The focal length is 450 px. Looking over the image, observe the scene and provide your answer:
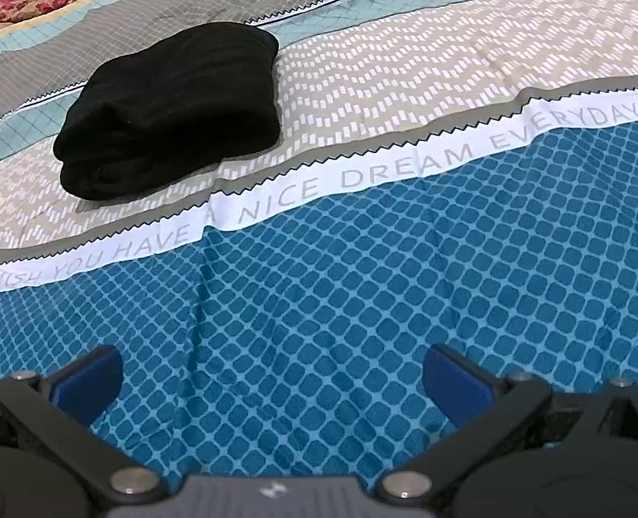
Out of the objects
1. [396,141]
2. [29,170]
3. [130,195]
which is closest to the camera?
[396,141]

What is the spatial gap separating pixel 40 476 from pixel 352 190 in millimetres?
258

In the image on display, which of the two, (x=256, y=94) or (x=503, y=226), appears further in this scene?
(x=256, y=94)

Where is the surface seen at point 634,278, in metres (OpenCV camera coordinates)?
(0.152, 0.011, 0.183)

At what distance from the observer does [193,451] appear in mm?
198

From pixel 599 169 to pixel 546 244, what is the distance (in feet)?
0.25

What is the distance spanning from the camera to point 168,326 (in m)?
0.26

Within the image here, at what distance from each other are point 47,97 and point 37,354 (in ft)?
1.65

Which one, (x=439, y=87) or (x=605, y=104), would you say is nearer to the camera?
(x=605, y=104)

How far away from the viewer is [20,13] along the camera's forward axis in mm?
916

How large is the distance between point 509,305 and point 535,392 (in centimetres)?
13.1

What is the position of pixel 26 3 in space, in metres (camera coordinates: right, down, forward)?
(-0.802, -0.717, 0.952)

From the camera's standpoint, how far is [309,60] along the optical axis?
459mm

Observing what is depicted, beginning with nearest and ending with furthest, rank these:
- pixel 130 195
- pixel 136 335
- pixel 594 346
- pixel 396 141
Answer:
pixel 594 346, pixel 136 335, pixel 396 141, pixel 130 195

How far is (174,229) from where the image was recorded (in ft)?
1.07

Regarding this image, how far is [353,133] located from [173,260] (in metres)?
0.16

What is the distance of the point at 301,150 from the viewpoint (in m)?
0.34

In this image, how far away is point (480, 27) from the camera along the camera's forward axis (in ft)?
1.38

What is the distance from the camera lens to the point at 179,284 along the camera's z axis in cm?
28.3

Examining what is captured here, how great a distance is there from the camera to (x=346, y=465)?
0.577ft

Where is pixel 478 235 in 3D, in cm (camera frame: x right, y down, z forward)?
(8.6, -1.2, 23.6)

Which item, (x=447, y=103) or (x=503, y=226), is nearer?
(x=503, y=226)

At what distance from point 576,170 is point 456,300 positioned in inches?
4.52
